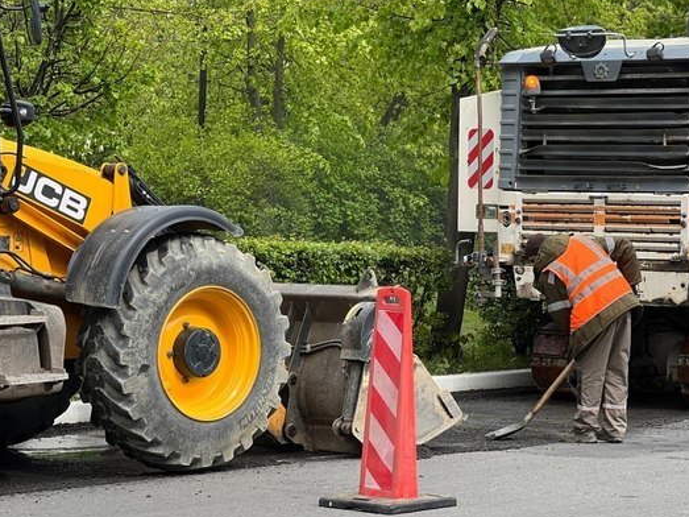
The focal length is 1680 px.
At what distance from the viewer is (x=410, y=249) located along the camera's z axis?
1622 cm

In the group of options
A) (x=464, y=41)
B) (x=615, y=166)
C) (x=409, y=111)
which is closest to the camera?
(x=615, y=166)

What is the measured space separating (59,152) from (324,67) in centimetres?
1418

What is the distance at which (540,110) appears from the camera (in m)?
14.1

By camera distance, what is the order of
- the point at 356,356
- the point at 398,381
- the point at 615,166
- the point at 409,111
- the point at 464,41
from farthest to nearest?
the point at 409,111 → the point at 464,41 → the point at 615,166 → the point at 356,356 → the point at 398,381

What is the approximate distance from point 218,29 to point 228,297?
49.0ft

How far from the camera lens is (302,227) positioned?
24.6 metres

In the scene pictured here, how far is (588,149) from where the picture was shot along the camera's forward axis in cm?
1382

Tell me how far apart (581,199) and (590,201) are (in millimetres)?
82

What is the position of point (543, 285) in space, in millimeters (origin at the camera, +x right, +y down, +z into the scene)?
(1435, 195, 12130)

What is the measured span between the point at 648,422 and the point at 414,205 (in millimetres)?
18762

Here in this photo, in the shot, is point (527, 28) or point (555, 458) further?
point (527, 28)

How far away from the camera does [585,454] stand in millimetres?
10958

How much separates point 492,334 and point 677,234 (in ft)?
12.7

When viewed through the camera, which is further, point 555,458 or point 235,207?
point 235,207

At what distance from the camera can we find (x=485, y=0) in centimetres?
1620

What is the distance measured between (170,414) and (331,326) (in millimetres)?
1884

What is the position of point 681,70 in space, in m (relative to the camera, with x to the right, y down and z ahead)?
(2.69, -1.50, 13.36)

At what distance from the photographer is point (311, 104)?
31.4 metres

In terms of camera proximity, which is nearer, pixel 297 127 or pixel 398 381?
pixel 398 381

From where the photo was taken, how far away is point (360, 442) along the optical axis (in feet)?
34.4

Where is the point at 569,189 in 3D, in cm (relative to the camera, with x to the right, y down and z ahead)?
(186, -57, 1386)

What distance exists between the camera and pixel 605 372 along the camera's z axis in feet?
39.0
